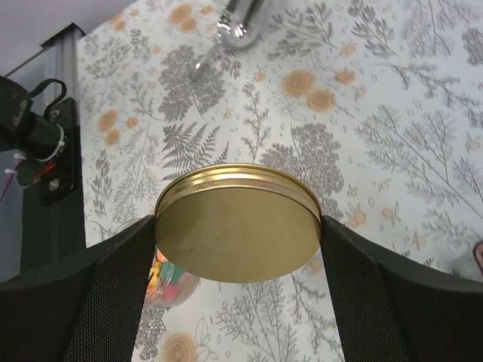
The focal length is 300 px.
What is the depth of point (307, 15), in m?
0.391
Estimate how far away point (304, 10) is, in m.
0.396
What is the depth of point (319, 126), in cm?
32.5
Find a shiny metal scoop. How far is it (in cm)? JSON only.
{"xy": [240, 23], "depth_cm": 38.4}
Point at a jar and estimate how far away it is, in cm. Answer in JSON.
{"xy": [171, 286], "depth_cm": 27.9}
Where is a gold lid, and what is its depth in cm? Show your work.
Position in the image: (237, 222)
Edge pixels: (156, 223), (320, 223)
Span in the image = 320 - 156 = 164 px
Physical span ~ 7.3 cm
Depth = focal length * physical span / span in the image = 300 * 7.3 / 164 = 13.4 cm
